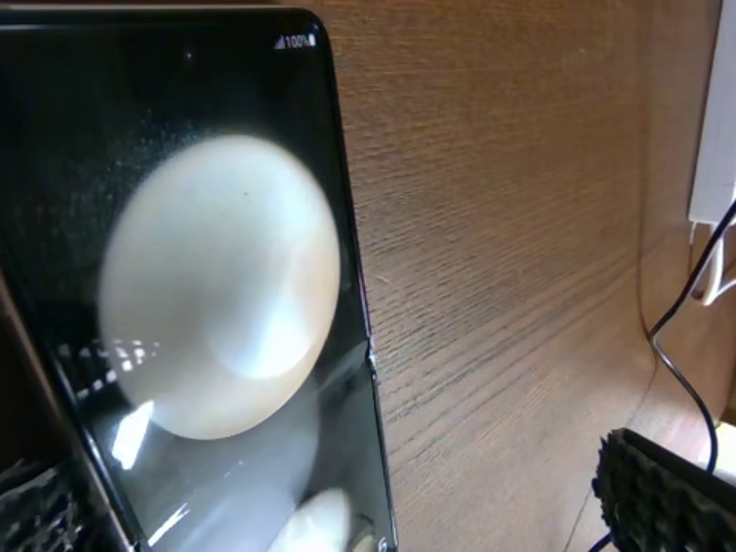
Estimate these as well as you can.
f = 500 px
The actual distance between the spot at (x=730, y=333) and the phone at (x=192, y=276) is close to 0.703 m.
In the real scene, the spot at (x=655, y=206) and the spot at (x=701, y=454) are separated by 0.509 m, point to point.
Along the camera's viewing axis, the phone at (x=192, y=276) is 0.089 m out.
Measured from the camera, the spot at (x=344, y=517) is 0.135 m away.
The depth of the spot at (x=730, y=333) is 0.600 m.
